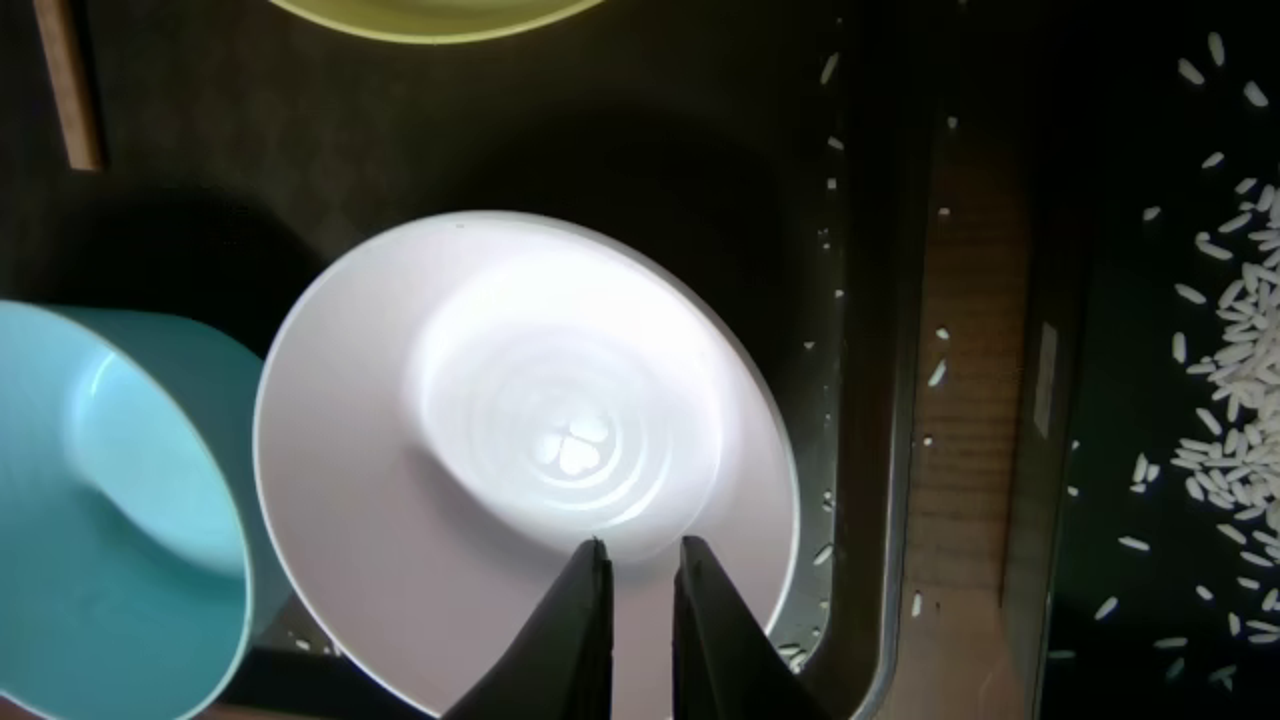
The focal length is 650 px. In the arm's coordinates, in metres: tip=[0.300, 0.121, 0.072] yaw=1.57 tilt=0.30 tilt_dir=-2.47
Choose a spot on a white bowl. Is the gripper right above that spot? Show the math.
White bowl: pixel (517, 409)
Where the gripper would land: (690, 435)
Error right in the image ≈ -0.048 m
Error up in the image ≈ 0.004 m
Image right, in the arm's axes = (cos(yaw), sin(yaw)) = (cos(1.57), sin(1.57)) = (0.001, 1.000)
Image up, in the arm's axes = (-sin(yaw), cos(yaw)) = (-1.000, 0.001)
Move = error right × image right + error up × image up = -0.048 × (0.001, 1.000) + 0.004 × (-1.000, 0.001) = (-0.004, -0.048) m
Target = tip + move = (0.300, 0.121) + (-0.004, -0.048) = (0.296, 0.073) m
Length of the move = √((-0.004)² + (-0.048)²) = 0.048 m
Lined up (within 0.02 m)? 0.048 ≥ 0.02, so no
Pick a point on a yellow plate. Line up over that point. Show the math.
Yellow plate: pixel (389, 29)
Where the gripper would land: (690, 435)
Error right in the image ≈ -0.071 m
Error up in the image ≈ 0.098 m
Image right, in the arm's axes = (cos(yaw), sin(yaw)) = (cos(1.57), sin(1.57)) = (0.001, 1.000)
Image up, in the arm's axes = (-sin(yaw), cos(yaw)) = (-1.000, 0.001)
Move = error right × image right + error up × image up = -0.071 × (0.001, 1.000) + 0.098 × (-1.000, 0.001) = (-0.098, -0.071) m
Target = tip + move = (0.300, 0.121) + (-0.098, -0.071) = (0.202, 0.050) m
Length of the move = √((-0.098)² + (-0.071)²) = 0.121 m
Lined up before moving (within 0.02 m)? 0.121 ≥ 0.02, so no
